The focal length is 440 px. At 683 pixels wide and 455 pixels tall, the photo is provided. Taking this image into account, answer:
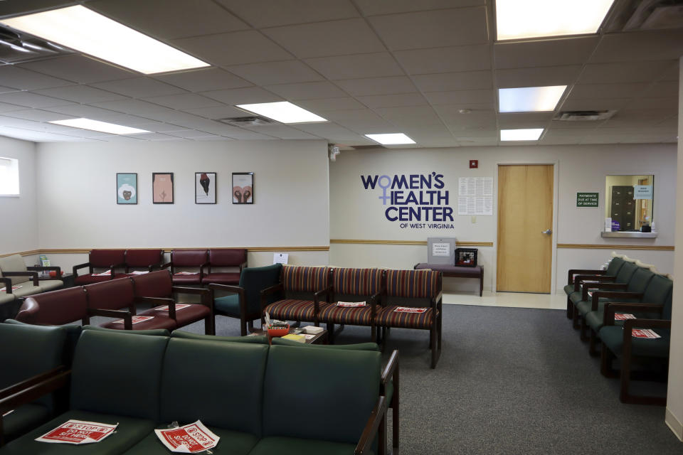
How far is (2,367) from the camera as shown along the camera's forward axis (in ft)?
8.89

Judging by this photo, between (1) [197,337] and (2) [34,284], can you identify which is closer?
(1) [197,337]

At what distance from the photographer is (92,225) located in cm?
767

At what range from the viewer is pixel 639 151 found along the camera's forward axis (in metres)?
7.51

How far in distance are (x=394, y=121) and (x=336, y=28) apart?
297cm

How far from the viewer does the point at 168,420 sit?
2.45 metres

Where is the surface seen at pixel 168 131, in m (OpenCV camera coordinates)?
(-2.53, -1.40, 6.47)

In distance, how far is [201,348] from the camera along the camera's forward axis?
8.19 ft

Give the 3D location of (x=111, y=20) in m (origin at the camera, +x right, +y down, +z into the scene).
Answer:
(-1.35, -1.22, 2.59)

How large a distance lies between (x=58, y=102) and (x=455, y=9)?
4199 mm

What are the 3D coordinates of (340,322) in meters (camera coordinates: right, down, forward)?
(-0.01, 1.03, 4.77)

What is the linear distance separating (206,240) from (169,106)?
323 cm

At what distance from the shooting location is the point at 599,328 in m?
4.19

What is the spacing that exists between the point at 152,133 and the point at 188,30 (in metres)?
4.37

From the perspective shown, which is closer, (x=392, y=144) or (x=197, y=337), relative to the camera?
(x=197, y=337)

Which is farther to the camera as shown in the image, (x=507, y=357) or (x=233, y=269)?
(x=233, y=269)

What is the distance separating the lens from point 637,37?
268 cm

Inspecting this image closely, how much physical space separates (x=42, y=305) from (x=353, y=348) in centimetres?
316

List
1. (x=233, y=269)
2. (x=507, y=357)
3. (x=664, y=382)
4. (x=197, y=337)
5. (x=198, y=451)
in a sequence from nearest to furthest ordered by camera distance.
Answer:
1. (x=198, y=451)
2. (x=197, y=337)
3. (x=664, y=382)
4. (x=507, y=357)
5. (x=233, y=269)

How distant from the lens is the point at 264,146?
7.42m

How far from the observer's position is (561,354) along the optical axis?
4797 mm

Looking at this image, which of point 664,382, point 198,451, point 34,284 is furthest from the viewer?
point 34,284

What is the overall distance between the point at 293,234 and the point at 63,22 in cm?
509
